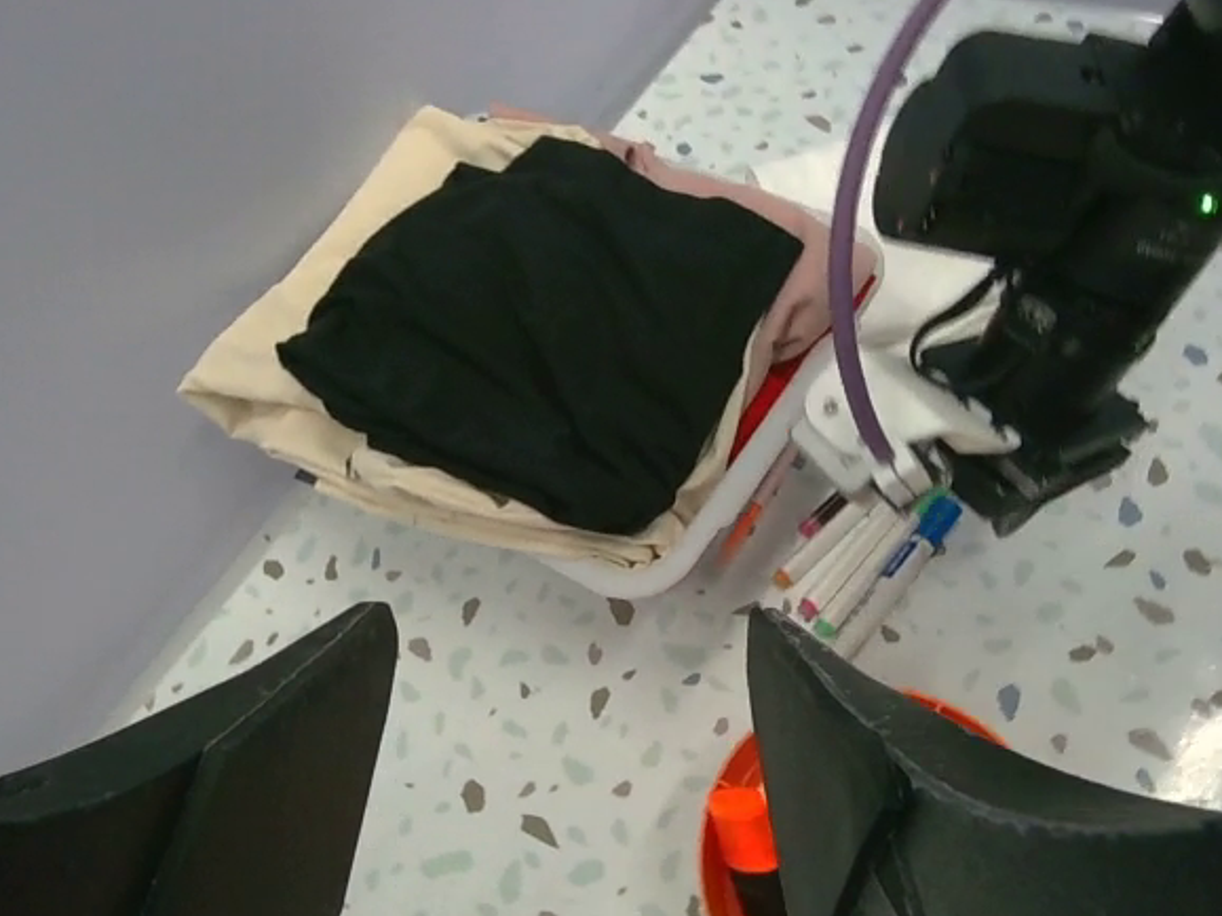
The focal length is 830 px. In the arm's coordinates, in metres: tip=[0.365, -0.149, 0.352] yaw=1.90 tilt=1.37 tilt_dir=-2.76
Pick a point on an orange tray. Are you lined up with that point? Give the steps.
Orange tray: at (741, 773)
Going straight down, the gripper lands at: (726, 814)
Offset right in the image ≈ 0.007 m
Offset up in the image ≈ 0.018 m
Image right, in the arm's axes = (cos(yaw), sin(yaw)) = (cos(1.90), sin(1.90)) = (-0.323, 0.946)
Image up, in the arm's axes = (-sin(yaw), cos(yaw)) = (-0.946, -0.323)
Move = offset right · image right + offset up · image up = 0.007 · (-0.323, 0.946) + 0.018 · (-0.946, -0.323) = (-0.019, 0.001) m
Target = tip + move = (0.365, -0.149) + (-0.019, 0.001) = (0.346, -0.148) m
Distance to move = √((-0.019)² + 0.001²) = 0.019 m
Lined up (within 0.02 m)? 0.019 < 0.02, so yes
